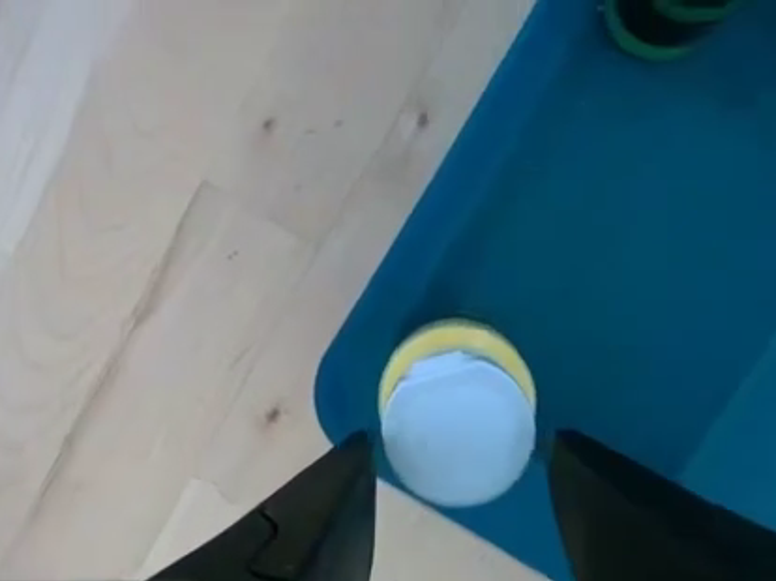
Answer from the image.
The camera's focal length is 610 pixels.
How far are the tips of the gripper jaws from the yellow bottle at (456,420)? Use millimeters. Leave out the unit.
14
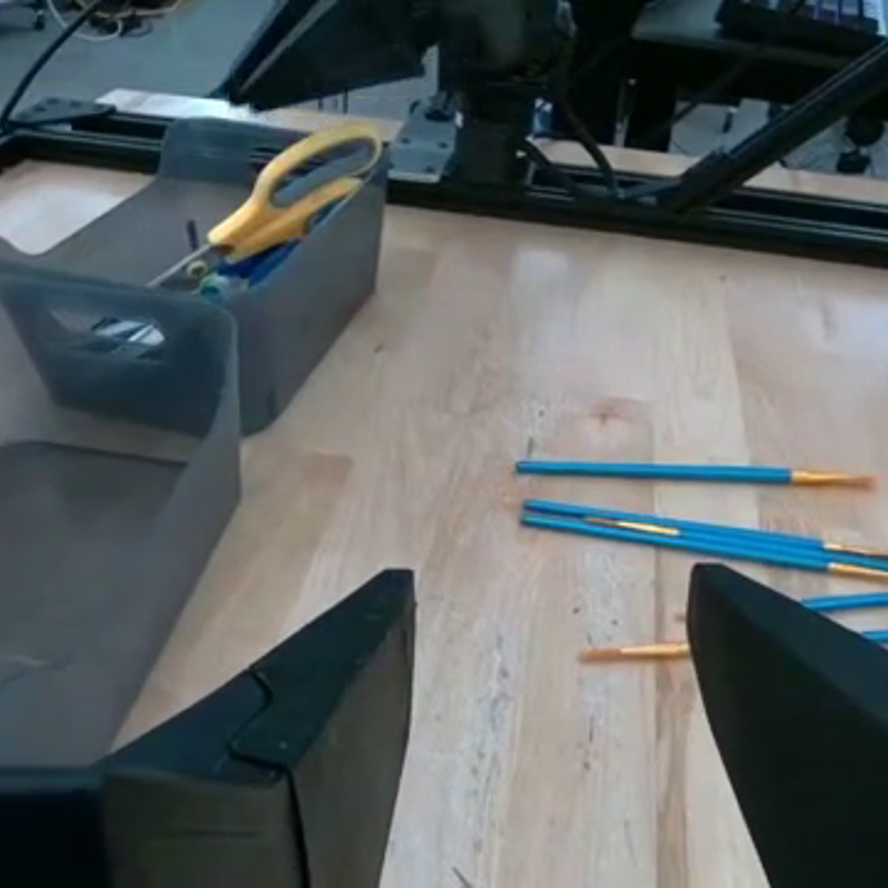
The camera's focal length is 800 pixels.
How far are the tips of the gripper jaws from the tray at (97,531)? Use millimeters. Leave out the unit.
276
